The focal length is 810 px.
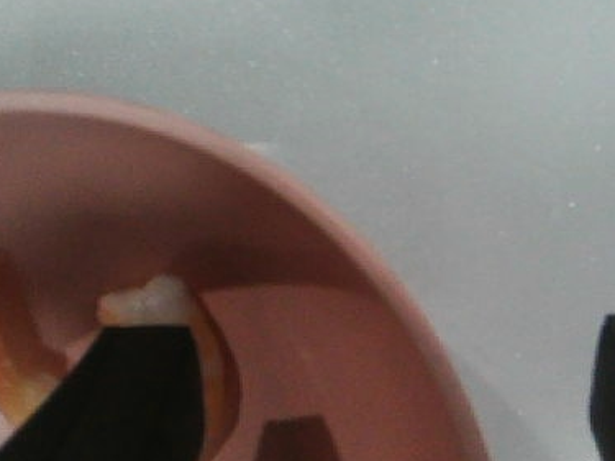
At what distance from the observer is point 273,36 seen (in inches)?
6.50

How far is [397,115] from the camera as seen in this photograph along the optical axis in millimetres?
161

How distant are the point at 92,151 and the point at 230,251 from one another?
0.105 ft

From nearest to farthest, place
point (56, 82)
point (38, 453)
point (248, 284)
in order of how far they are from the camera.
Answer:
point (38, 453), point (248, 284), point (56, 82)

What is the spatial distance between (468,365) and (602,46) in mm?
68

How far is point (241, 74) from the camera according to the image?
0.545 ft

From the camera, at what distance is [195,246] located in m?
0.142

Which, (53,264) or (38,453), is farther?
(53,264)

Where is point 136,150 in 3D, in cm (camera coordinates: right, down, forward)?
(-2.4, -1.1, 11.5)

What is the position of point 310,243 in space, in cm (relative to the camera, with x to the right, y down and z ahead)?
(0.1, 0.2, 12.2)

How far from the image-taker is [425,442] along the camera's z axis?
123mm

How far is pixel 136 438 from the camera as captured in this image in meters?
0.087

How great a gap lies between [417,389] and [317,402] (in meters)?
0.036

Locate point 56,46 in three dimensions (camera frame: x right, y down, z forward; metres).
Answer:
(-0.053, -0.039, 0.173)

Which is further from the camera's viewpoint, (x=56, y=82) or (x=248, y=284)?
(x=56, y=82)

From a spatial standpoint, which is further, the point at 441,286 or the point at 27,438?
the point at 441,286

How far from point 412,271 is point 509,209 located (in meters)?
0.023

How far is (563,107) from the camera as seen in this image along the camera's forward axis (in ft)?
0.508

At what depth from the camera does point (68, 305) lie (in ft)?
0.526

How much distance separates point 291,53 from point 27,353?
77 mm

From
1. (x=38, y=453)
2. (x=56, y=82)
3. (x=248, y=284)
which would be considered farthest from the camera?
(x=56, y=82)

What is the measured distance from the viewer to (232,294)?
0.495ft

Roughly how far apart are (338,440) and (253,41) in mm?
80
